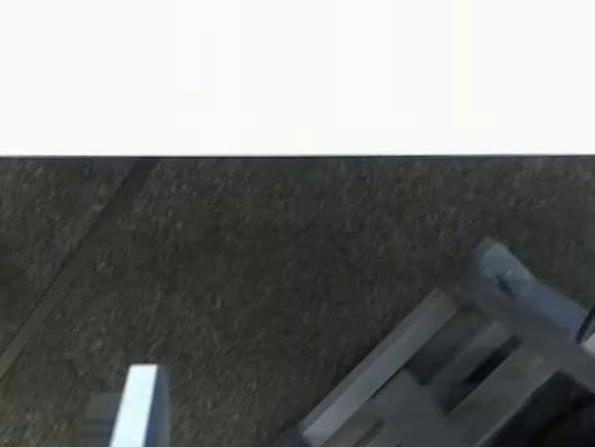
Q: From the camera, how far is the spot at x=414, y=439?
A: approx. 1.26 m
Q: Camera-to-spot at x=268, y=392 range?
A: approx. 1.50 m
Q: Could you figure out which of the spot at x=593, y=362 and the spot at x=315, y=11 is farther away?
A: the spot at x=593, y=362
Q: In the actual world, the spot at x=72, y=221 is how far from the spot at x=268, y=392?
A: approx. 0.47 m
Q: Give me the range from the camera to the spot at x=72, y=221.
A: approx. 1.40 m
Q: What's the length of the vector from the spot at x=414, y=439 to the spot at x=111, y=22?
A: approx. 0.84 m
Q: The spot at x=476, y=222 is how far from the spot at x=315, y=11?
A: approx. 0.90 m
